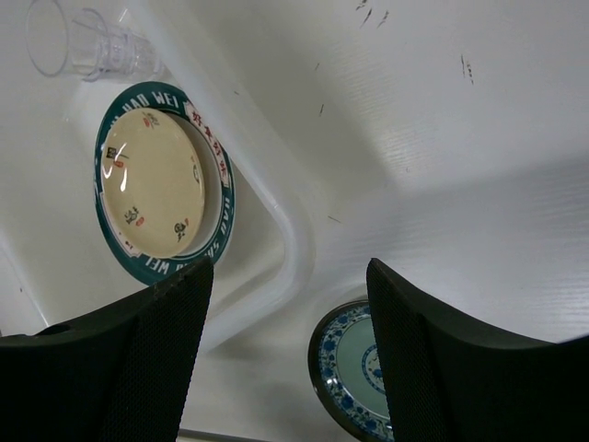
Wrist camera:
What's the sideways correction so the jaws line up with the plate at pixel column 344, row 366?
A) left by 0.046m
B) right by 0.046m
B
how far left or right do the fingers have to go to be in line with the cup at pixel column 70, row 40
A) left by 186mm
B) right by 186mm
A
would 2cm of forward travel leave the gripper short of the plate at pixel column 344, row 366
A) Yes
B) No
A
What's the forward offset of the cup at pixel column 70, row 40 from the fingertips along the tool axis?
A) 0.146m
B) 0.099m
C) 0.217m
C
